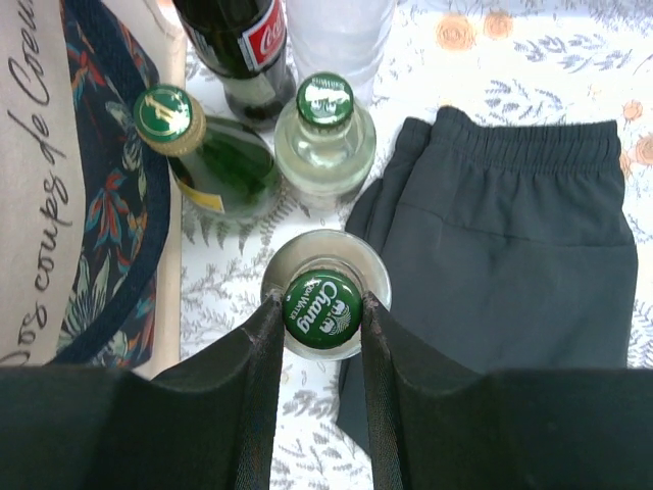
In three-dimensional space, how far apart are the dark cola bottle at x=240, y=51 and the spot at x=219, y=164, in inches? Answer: 2.7 in
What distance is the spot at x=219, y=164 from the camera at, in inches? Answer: 8.4 in
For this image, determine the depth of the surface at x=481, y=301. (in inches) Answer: 12.6 in
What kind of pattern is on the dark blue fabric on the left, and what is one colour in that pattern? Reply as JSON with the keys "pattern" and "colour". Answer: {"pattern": "floral and leafy", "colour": "red"}
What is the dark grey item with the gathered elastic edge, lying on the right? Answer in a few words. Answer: a pair of shorts
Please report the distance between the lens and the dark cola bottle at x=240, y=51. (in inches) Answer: 8.9 in
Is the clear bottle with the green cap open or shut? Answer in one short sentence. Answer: The clear bottle is shut.
